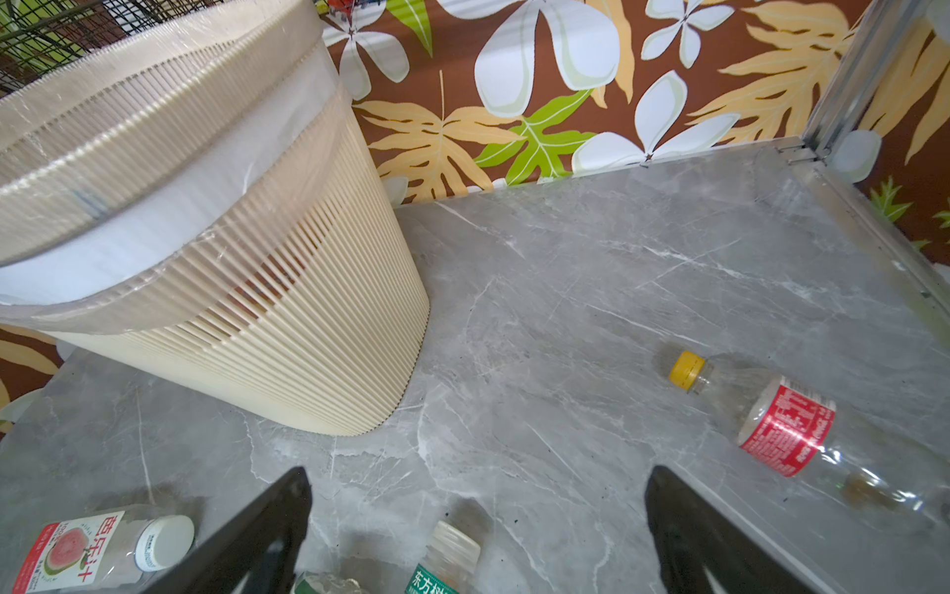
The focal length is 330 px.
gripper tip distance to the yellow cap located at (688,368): 25.6cm
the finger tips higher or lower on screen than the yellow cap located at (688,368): lower
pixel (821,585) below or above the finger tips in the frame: below
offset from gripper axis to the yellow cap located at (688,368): right: 17.8cm / down: 8.7cm
